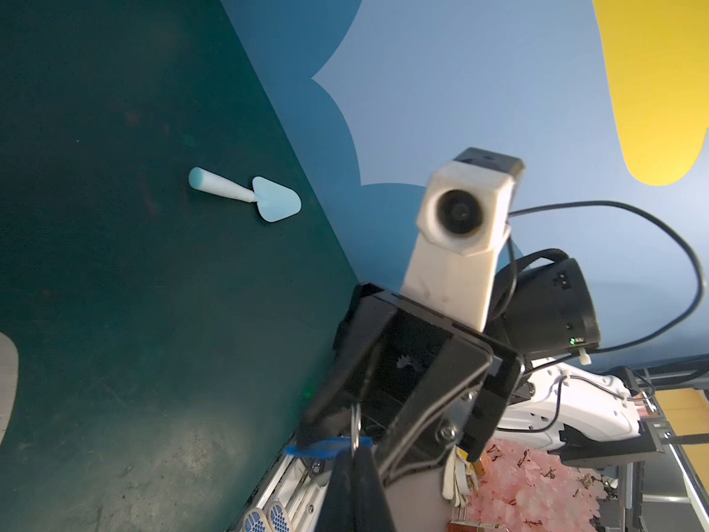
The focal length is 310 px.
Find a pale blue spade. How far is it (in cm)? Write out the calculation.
Pixel: (277, 201)
Edge pixels: (193, 168), (297, 212)
Size in the image = sqrt((297 - 193)^2 + (212 - 168)^2) = 113 px
True size ≈ 17.7 cm
Depth = focal length * true size / size in the image = 310 * 17.7 / 113 = 48.6 cm
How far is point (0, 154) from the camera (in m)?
0.263
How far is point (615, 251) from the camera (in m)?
0.534
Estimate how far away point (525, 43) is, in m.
0.466
